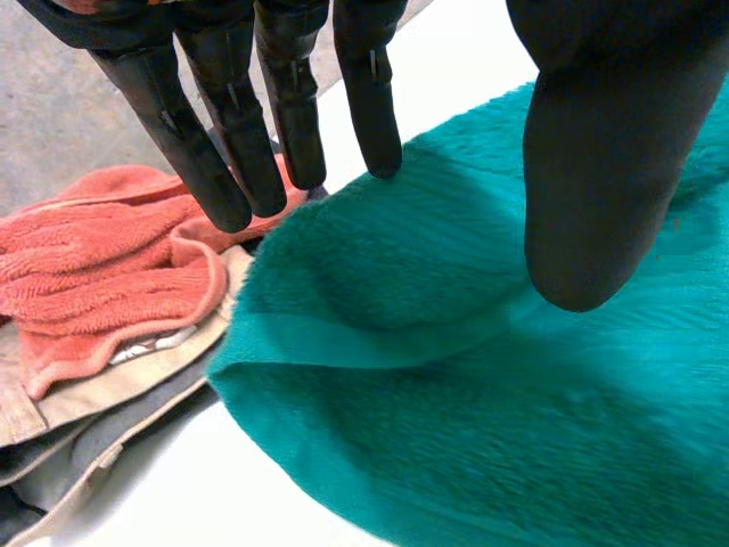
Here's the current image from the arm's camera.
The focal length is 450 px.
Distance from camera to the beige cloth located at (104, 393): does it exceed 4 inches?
yes

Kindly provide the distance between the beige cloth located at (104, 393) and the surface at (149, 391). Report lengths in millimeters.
24 millimeters

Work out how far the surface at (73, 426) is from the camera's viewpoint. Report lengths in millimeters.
246 millimeters

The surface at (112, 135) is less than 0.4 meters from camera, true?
no

